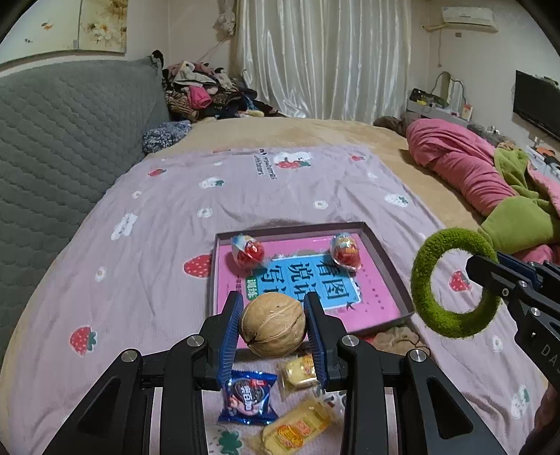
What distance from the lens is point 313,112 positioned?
2.319m

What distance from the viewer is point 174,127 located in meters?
1.127

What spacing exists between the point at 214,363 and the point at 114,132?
1.057 metres

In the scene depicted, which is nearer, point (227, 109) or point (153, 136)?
point (153, 136)

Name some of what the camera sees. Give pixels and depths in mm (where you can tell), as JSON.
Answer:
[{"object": "television", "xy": [542, 112]}, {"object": "tan blanket", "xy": [315, 131], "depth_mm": 1144}, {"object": "lilac sheet", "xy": [279, 193], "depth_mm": 574}, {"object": "air conditioner", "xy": [469, 15]}]

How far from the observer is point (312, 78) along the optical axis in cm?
207.4

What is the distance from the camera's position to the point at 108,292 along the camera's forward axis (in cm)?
31.1

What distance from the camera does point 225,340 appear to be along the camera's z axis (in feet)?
0.261

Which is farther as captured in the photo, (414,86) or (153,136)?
(414,86)

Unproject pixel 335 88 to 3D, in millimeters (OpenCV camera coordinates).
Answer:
(649, -1622, 2207)

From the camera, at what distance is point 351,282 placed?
1.209ft

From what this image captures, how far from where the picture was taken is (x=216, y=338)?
0.079 metres

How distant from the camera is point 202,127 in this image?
1282 mm

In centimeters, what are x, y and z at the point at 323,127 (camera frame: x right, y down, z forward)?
(26.0, -60.3, 124.7)

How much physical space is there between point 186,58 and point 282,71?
3.463 feet

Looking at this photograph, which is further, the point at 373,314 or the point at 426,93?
the point at 426,93

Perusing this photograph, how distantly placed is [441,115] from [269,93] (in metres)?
1.997

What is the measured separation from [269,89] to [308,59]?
0.560 m
